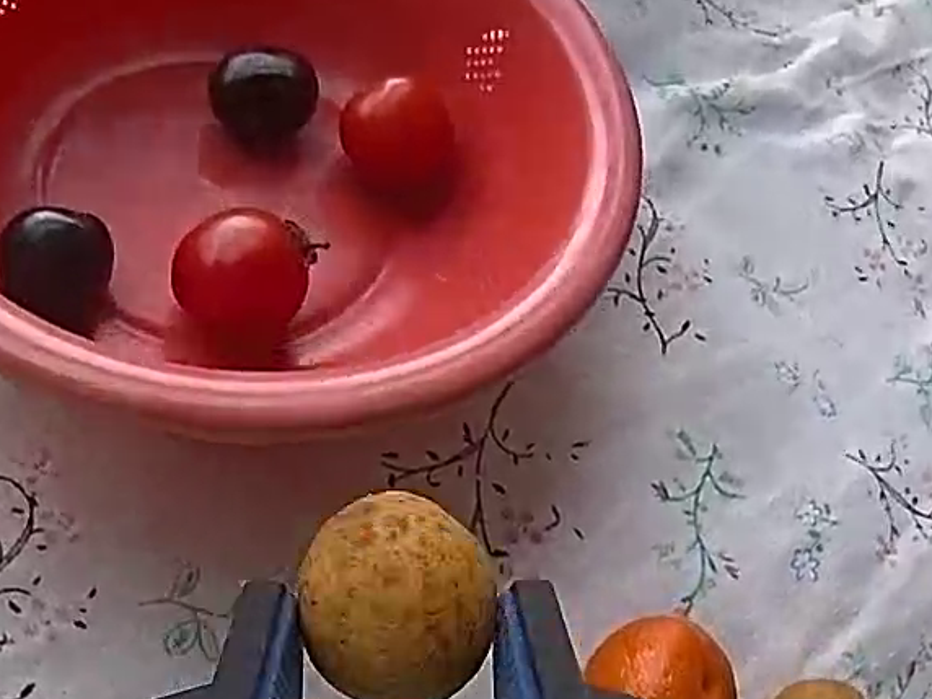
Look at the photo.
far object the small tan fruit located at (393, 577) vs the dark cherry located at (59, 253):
the dark cherry
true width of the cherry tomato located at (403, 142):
1.2 inches
